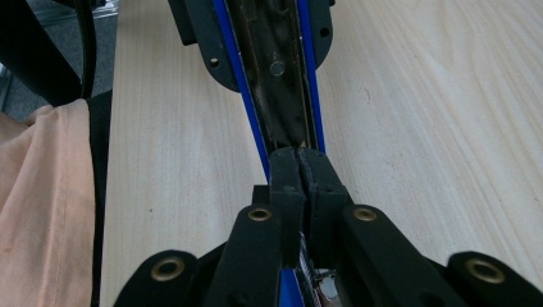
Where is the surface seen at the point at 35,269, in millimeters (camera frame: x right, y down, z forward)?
(-127, 62, 149)

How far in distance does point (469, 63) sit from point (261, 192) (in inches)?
7.39

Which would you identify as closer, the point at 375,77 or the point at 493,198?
the point at 493,198

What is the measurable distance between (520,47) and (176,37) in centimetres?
24.9

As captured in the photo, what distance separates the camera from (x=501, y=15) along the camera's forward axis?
0.201 meters

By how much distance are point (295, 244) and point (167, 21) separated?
22.2cm

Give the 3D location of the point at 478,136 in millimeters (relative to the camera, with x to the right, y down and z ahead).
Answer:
(126, -10, 168)

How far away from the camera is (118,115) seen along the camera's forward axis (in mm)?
198

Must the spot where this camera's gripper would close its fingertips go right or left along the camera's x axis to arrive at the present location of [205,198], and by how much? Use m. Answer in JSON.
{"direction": "left", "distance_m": 0.049}

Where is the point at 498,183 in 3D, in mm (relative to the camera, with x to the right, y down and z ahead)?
(129, 17, 157)

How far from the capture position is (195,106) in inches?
7.64

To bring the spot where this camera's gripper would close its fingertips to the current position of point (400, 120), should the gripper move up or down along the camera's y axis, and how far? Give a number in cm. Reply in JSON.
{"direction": "up", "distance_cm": 2.7}

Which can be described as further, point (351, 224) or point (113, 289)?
point (113, 289)

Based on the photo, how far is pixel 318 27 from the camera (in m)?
0.085

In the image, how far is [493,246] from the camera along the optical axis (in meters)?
0.145

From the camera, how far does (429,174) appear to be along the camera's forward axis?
0.162 metres

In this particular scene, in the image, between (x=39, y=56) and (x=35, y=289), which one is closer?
(x=35, y=289)

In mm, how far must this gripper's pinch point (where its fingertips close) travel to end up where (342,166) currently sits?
66

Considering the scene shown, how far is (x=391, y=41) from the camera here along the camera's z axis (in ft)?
0.659

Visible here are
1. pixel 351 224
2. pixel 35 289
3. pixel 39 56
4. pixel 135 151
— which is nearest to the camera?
pixel 351 224

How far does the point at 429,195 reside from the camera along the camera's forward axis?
0.517 ft

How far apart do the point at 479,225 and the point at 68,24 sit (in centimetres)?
142.9

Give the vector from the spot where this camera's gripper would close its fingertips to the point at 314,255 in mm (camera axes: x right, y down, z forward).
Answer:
(4, 23, -32)

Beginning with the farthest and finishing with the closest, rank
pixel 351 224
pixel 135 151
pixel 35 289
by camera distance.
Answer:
pixel 135 151, pixel 35 289, pixel 351 224

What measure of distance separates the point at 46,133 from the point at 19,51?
0.156 metres

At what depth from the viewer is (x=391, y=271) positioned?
2.05 inches

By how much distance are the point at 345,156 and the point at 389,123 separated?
3.7 cm
